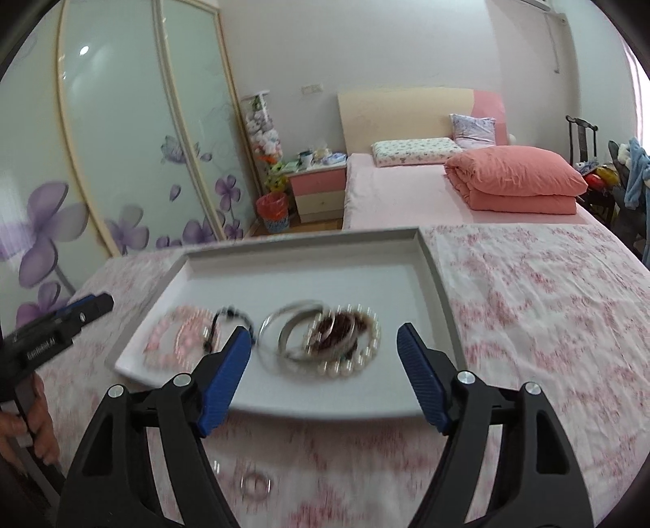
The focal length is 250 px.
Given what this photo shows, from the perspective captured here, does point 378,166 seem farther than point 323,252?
Yes

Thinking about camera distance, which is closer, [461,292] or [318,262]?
[461,292]

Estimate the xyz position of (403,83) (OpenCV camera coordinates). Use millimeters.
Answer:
(653, -1488, 1608)

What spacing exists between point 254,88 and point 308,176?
1003 mm

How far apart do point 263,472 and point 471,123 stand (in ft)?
7.40

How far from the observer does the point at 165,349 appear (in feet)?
0.71

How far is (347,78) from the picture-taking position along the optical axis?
1.65m

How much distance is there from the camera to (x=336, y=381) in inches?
6.92

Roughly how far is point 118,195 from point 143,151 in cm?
30.6

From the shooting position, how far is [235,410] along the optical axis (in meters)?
0.14

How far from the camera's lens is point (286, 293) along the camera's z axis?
0.27 metres

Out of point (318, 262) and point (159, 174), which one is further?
point (159, 174)

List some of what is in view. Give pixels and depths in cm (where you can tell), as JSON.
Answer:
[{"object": "floral tablecloth", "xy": [549, 309]}, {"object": "tray", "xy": [309, 260], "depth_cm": 30.6}, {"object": "bangles", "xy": [293, 329]}, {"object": "small ring", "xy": [255, 484]}]

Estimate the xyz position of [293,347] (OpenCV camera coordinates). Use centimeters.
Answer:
(-2.8, 7.3, 21.0)

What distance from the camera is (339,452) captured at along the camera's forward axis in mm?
130

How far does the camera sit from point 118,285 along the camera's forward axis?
372mm

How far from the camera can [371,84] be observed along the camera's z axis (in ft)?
5.44

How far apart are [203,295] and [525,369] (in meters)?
0.35
